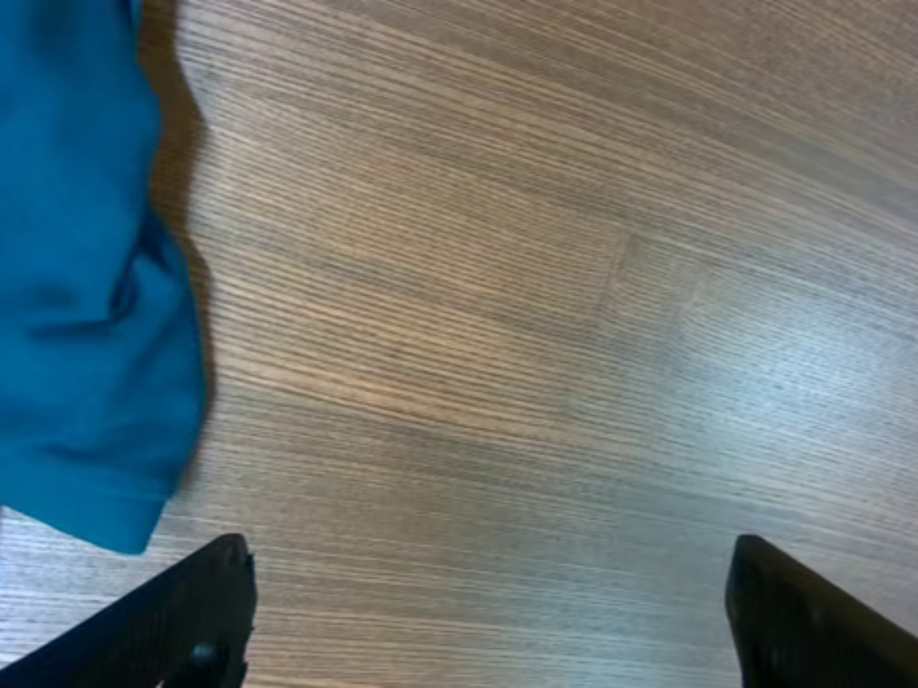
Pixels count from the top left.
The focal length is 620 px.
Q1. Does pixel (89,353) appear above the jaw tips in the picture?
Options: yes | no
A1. yes

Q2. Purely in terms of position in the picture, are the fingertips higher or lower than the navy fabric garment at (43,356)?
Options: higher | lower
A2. lower

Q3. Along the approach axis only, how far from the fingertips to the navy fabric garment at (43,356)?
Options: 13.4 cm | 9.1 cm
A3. 9.1 cm

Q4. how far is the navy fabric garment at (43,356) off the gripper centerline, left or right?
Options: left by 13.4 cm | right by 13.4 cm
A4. left by 13.4 cm

